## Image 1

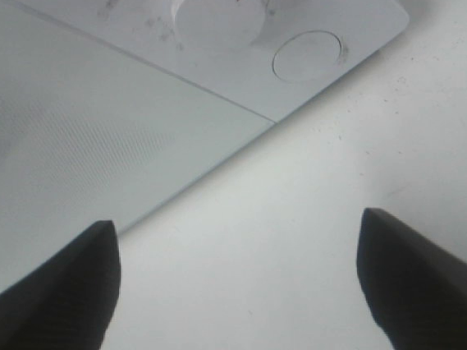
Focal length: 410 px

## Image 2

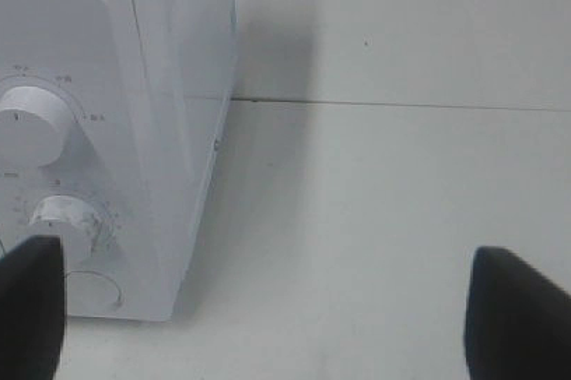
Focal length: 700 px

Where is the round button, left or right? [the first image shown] right
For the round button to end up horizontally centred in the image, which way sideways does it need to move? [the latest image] right
